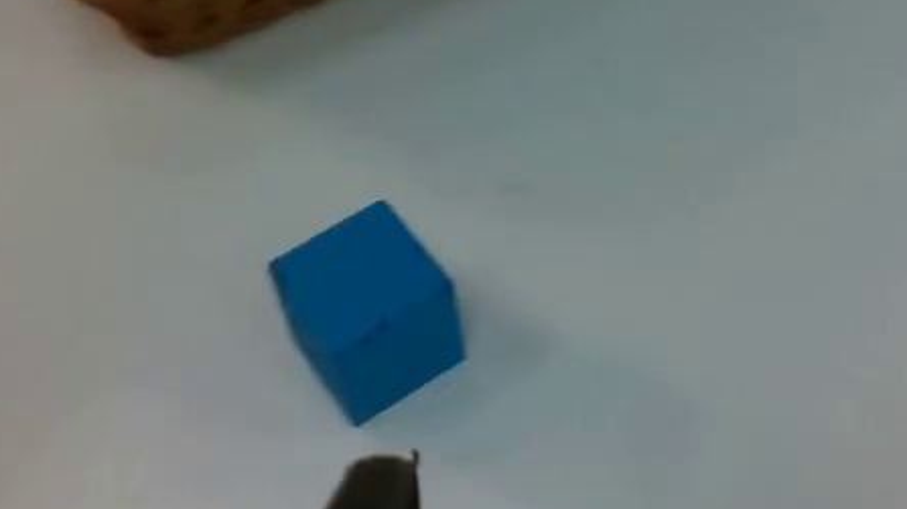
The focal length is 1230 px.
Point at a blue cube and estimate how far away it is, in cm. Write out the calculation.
Pixel: (368, 305)
Edge pixels: (322, 231), (420, 385)
Size in pixels = √((420 - 322)² + (385 - 231)²) = 183 px
Actual size ≈ 6.6 cm
Distance from the camera = focal length · actual size / size in pixels = 1230 · 6.6 / 183 = 44.4 cm
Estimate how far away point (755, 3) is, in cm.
57.3
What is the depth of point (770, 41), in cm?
55.7
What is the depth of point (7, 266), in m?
0.510
